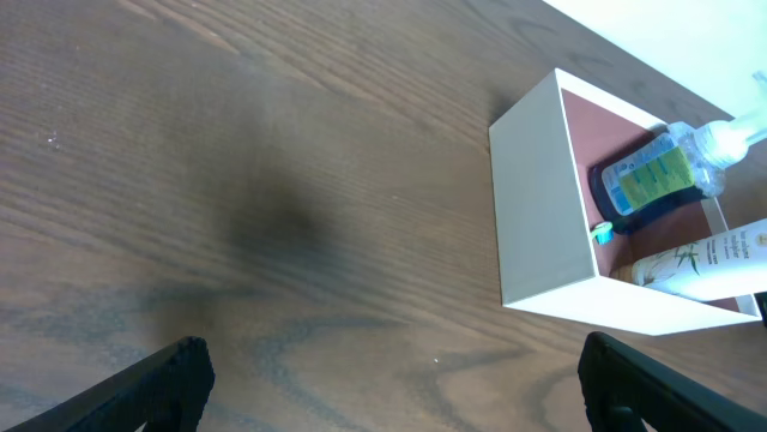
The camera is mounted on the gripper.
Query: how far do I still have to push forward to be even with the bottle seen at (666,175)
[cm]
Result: Projected onto the approach axis, the distance from the fingertips to the bottle seen at (666,175) comes to 26.9 centimeters.
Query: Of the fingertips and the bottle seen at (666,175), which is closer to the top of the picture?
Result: The bottle seen at (666,175) is closer to the top edge than the fingertips.
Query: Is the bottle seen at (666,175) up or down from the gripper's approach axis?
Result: To aim directly at the bottle seen at (666,175), the end effector must shift, in its own frame, down.
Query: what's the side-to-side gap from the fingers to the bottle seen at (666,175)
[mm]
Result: Measured sideways from the fingers, the position of the bottle seen at (666,175) is 262 millimeters right.
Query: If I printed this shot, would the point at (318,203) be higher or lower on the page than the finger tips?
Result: In the shot, the point at (318,203) appears higher than the finger tips.
